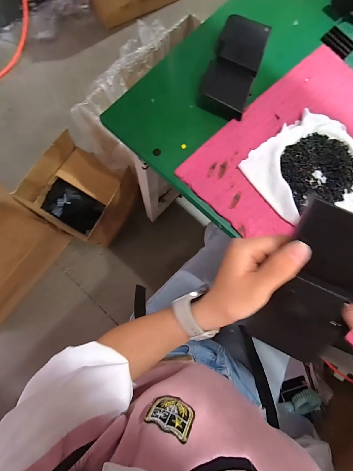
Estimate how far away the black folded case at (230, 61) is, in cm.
34.5
